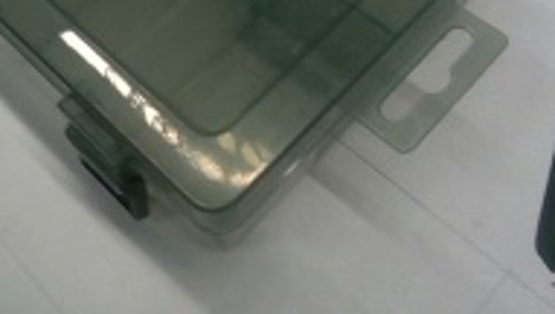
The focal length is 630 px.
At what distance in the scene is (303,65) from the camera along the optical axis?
151 millimetres

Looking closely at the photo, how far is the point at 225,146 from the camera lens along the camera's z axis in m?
0.14

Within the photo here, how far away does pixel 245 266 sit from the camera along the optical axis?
0.18 m

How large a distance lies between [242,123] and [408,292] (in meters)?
0.07

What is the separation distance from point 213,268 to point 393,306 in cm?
4.9

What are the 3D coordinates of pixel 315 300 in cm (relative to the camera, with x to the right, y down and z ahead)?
(0.9, 3.9, 18.0)

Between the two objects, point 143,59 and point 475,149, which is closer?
point 143,59

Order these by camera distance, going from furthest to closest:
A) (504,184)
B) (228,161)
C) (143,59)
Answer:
(504,184), (143,59), (228,161)

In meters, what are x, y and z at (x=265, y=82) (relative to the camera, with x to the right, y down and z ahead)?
(-0.003, -0.017, 0.149)

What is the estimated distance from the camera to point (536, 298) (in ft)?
0.59

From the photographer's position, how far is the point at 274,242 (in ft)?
0.61

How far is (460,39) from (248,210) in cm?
7.1

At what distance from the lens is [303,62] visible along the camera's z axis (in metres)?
0.15

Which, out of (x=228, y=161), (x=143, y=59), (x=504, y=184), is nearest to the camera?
(x=228, y=161)

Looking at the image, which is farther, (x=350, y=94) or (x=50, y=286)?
(x=50, y=286)

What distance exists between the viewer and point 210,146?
0.470 ft

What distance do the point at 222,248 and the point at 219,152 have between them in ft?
0.16

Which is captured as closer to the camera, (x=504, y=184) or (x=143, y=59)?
(x=143, y=59)

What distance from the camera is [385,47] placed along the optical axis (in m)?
0.16

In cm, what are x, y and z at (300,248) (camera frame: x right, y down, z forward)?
(0.6, 2.5, 18.5)

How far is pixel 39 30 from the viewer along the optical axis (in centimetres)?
15.6

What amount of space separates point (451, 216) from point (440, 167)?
14 mm

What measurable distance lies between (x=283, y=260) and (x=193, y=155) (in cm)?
5.4
